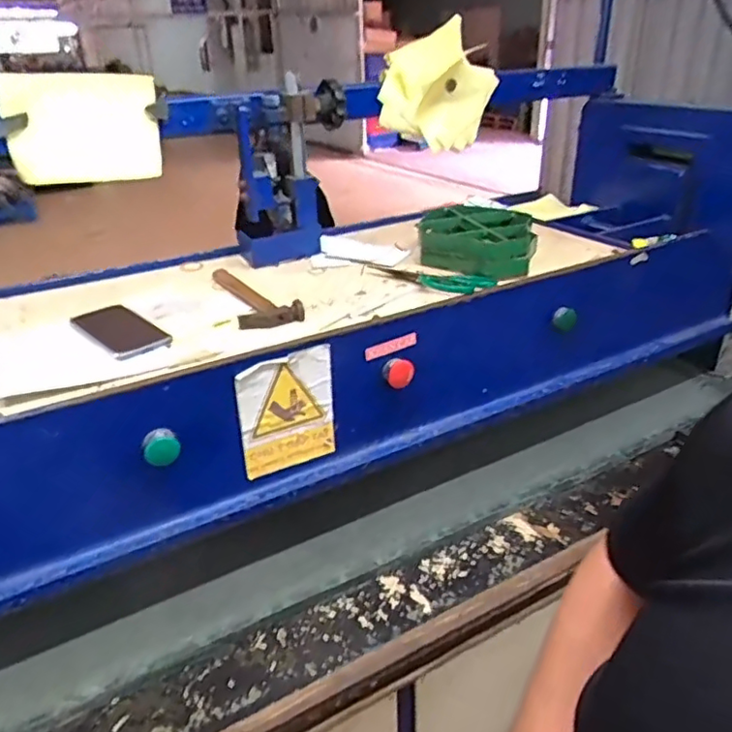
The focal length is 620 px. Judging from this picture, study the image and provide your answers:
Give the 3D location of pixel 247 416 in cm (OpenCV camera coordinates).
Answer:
(-15.0, 6.4, 78.2)

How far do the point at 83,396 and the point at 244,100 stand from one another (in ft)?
1.883

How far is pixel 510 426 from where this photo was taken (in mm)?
1048

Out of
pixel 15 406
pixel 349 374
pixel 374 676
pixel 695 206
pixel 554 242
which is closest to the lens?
pixel 15 406

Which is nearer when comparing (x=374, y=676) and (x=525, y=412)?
(x=374, y=676)

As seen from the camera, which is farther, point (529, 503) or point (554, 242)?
point (554, 242)

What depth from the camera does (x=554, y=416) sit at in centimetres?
108.7

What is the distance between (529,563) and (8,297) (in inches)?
34.98

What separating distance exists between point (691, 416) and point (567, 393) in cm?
30.5

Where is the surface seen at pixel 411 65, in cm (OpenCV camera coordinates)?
(8.1, -53.1, 108.9)

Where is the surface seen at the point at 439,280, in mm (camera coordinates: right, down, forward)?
(113, -133, 957)

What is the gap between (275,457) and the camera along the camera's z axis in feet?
2.721

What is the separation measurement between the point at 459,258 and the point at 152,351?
20.36 inches

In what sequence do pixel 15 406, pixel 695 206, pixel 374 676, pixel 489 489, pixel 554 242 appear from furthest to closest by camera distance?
pixel 695 206 → pixel 554 242 → pixel 489 489 → pixel 374 676 → pixel 15 406

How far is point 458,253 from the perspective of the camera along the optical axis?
1.022 metres

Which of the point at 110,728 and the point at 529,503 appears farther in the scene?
the point at 529,503

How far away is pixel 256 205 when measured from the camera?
1.042 m

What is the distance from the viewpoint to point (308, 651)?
30.69 inches

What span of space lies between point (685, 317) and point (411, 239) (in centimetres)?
55.8

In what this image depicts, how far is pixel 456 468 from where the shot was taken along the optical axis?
3.335 feet

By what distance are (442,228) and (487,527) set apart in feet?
1.665

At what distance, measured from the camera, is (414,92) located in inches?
45.60

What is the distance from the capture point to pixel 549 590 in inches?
33.21
